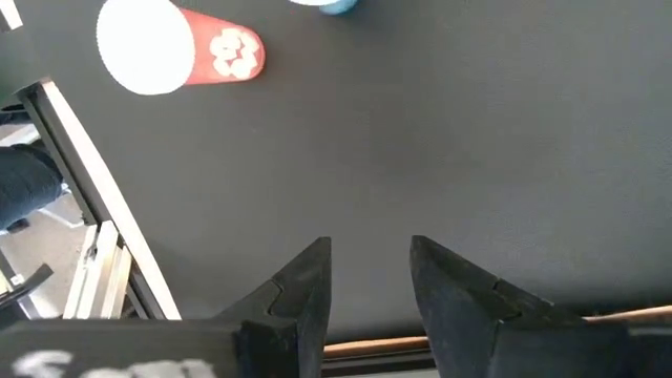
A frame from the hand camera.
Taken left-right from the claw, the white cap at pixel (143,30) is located 6.4 cm to the left.
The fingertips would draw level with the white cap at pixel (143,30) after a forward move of 0.7 cm.
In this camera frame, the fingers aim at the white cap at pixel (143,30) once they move up.
